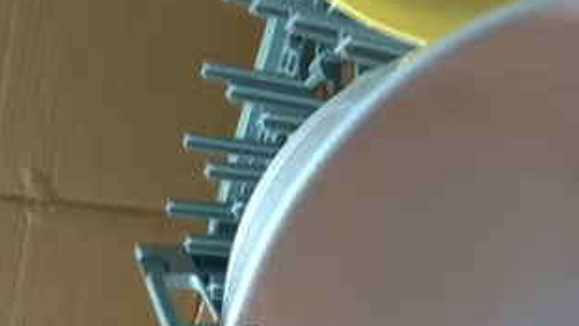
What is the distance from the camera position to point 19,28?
1.484ft

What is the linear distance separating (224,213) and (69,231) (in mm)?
179

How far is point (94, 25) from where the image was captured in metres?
0.48

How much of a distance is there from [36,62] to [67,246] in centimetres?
17.1

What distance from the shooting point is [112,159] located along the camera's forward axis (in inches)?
20.53

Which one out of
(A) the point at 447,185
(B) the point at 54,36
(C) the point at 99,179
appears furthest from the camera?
(C) the point at 99,179

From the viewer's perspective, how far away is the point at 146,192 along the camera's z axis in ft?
1.79

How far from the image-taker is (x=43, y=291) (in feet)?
1.76

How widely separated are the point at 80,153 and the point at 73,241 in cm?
8.5

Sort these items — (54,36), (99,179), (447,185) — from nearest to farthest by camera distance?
1. (447,185)
2. (54,36)
3. (99,179)

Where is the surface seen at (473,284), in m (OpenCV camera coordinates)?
(0.041, 0.028, 0.145)

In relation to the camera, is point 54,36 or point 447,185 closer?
point 447,185

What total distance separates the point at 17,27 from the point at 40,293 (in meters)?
0.24

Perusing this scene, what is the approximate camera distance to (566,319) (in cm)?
15.2

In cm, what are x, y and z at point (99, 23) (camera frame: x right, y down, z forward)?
(-15.6, -11.4, 47.7)

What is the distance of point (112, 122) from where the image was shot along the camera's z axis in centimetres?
51.0

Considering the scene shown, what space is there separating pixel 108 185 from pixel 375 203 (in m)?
0.44

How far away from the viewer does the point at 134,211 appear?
547 millimetres

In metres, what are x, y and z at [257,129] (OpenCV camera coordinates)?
(-0.025, -0.025, 0.452)

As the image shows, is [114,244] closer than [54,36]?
No

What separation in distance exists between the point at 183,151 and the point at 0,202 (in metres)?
0.17

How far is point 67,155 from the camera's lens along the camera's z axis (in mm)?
503

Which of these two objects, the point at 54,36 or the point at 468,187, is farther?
the point at 54,36
